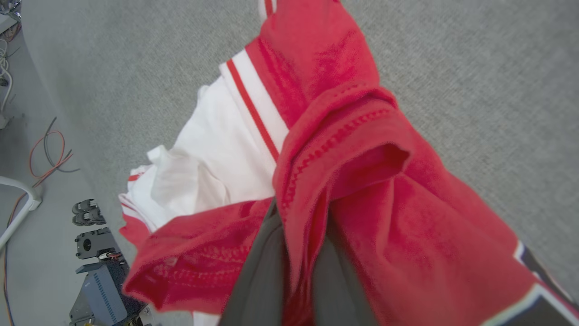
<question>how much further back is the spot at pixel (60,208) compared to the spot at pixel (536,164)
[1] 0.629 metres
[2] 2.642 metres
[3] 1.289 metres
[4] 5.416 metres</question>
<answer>[1] 0.629 metres</answer>
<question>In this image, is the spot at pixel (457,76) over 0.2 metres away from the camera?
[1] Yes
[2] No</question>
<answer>[2] No</answer>
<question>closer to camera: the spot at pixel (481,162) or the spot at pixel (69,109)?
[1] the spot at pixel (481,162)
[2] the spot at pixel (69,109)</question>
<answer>[1] the spot at pixel (481,162)</answer>
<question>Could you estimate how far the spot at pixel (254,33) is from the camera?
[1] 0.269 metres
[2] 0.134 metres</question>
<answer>[2] 0.134 metres</answer>
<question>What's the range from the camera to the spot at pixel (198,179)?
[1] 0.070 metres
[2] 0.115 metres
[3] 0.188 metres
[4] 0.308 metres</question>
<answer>[2] 0.115 metres</answer>
